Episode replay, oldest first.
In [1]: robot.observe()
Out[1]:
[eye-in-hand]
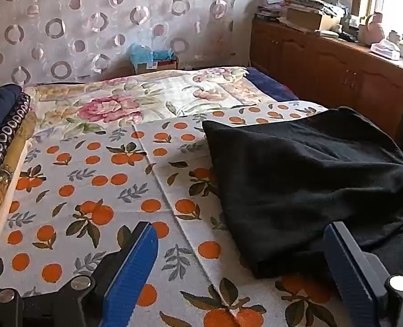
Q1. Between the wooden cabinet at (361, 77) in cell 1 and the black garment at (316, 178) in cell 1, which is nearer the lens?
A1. The black garment

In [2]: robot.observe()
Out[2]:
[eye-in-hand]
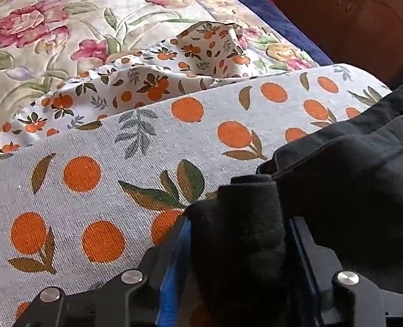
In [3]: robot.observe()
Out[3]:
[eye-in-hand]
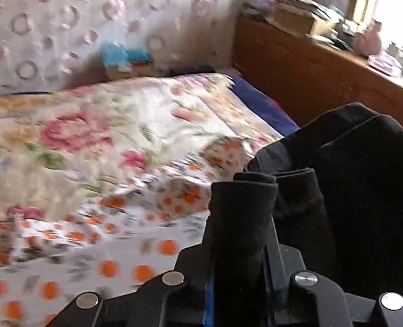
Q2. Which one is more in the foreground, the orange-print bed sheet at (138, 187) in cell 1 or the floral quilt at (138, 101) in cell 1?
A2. The orange-print bed sheet

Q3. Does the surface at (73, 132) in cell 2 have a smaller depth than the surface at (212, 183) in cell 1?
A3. Yes

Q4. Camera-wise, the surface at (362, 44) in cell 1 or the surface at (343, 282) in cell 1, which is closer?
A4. The surface at (343, 282) in cell 1

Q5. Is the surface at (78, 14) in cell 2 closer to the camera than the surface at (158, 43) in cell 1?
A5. Yes

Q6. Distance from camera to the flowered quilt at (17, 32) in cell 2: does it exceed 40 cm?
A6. Yes

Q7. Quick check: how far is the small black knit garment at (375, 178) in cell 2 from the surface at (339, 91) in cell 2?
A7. About 12.7 cm

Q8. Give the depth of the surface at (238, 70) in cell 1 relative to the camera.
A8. About 151.8 cm

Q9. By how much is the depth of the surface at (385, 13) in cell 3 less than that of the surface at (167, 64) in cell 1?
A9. 54.6 cm

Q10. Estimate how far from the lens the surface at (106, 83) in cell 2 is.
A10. About 50.9 cm

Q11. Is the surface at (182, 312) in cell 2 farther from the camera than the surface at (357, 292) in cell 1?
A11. Yes

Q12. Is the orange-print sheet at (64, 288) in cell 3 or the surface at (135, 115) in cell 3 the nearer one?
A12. The orange-print sheet at (64, 288) in cell 3

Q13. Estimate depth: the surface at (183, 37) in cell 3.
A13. About 189.1 cm

